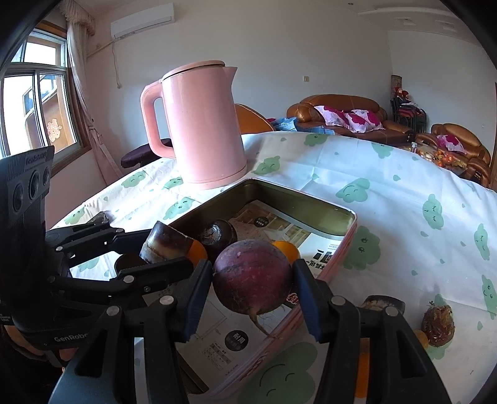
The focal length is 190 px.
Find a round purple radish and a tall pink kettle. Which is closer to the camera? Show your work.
Round purple radish: at (252, 278), depth ~ 9.8 cm
Tall pink kettle: at (195, 94), depth ~ 25.2 cm
Compare the depths: 9.8 < 25.2
Answer: round purple radish
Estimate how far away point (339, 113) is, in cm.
200.8
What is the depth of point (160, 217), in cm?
28.4
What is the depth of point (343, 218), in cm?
17.7
